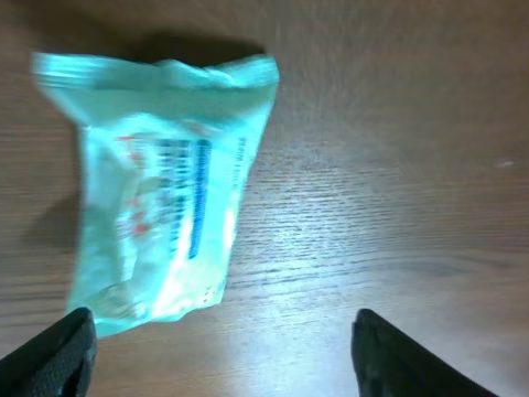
Relative to the gripper, how far over to the left or right is the teal packet at pixel x=170, y=116, in meters? Just the number. Positive means right. -0.018
Approach-axis distance from fingertips to the teal packet at pixel x=170, y=116, please. Measure in meters. Just the number. 0.055
